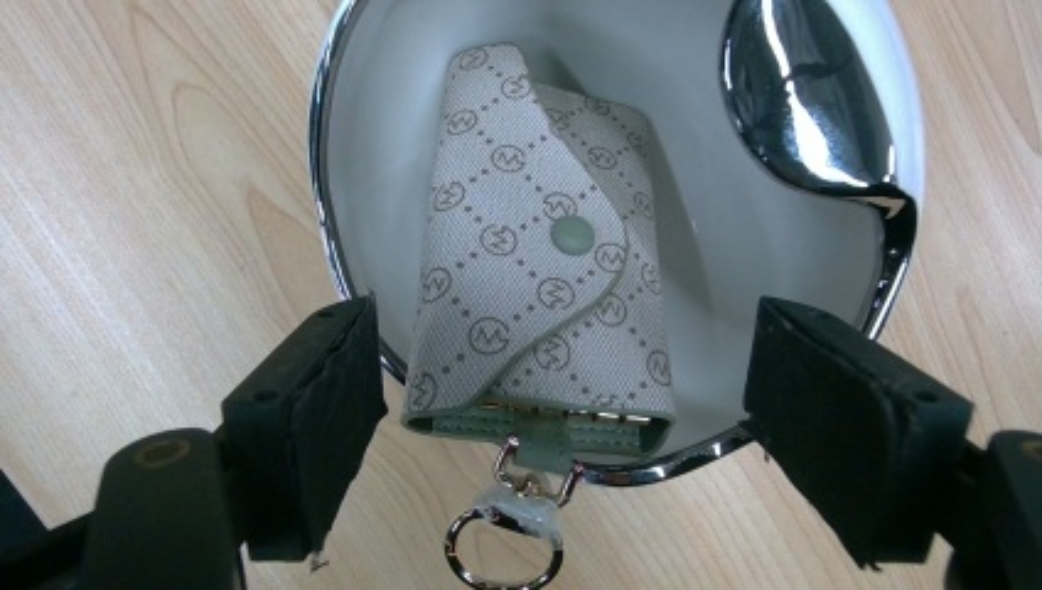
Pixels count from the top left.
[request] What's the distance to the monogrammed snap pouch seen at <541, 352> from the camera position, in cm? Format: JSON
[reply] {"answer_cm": 11.9}
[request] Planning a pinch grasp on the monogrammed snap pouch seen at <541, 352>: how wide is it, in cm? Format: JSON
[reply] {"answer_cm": 5.9}
